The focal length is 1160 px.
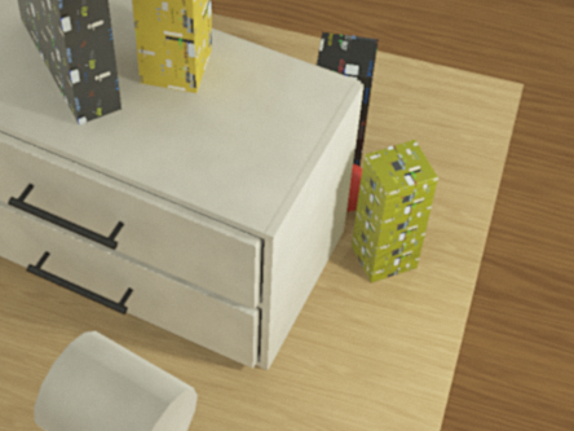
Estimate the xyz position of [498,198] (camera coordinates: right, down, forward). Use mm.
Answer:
(485, -38, 2699)

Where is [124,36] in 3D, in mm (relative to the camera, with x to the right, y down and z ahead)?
(-194, -214, 1380)

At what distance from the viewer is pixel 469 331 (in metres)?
2.490

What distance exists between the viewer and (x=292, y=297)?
143.0 cm

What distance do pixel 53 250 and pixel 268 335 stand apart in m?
0.295

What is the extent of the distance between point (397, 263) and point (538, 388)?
3.322 ft

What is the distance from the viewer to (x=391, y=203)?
139.9 centimetres

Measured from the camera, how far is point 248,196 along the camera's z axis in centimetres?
124.8

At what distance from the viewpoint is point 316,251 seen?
1460 mm

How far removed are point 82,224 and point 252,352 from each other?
10.24 inches

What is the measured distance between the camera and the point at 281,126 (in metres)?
1.307

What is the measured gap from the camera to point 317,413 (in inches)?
56.11

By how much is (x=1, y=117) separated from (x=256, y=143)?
292 mm

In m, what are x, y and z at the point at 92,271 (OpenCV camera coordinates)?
(-0.244, 0.070, 1.440)

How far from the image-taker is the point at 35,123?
1297 mm

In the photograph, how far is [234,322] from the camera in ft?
4.511
